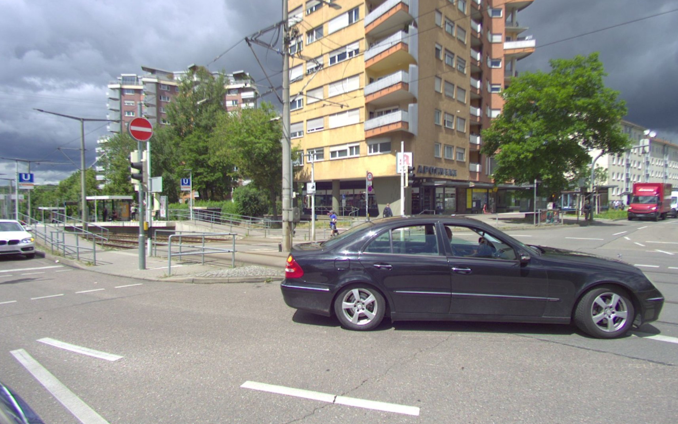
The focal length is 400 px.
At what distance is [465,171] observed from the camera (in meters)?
38.8

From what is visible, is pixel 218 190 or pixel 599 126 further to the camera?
pixel 218 190

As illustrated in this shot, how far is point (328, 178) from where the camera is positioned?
118 ft

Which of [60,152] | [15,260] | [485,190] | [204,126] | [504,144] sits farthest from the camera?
[204,126]

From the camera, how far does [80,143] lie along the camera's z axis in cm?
3275

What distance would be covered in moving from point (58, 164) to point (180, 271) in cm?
2925

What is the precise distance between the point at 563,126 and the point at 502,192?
2645 centimetres

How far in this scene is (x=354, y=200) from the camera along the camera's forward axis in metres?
38.9

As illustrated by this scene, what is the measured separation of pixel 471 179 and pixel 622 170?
181 ft

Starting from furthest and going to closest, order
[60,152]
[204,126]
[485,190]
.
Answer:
1. [204,126]
2. [485,190]
3. [60,152]

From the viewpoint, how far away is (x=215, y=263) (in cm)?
1172

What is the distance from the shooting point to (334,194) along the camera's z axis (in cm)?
3686

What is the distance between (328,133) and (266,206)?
12.0 m

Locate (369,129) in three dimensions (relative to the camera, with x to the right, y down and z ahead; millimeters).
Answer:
(2463, -6456, 31738)

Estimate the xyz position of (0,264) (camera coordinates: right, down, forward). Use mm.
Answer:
(-10799, 1633, 12406)

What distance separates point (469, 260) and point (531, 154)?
22.8m

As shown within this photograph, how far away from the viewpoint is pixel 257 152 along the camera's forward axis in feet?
107

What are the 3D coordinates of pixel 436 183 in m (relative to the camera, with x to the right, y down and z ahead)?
(8.21, -2.36, 33.60)

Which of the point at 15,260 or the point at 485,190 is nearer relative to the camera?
the point at 15,260

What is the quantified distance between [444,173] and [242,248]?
77.4ft

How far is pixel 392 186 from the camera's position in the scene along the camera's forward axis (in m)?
32.4

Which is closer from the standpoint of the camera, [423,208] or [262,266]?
[262,266]

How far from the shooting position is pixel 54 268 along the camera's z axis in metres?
11.1
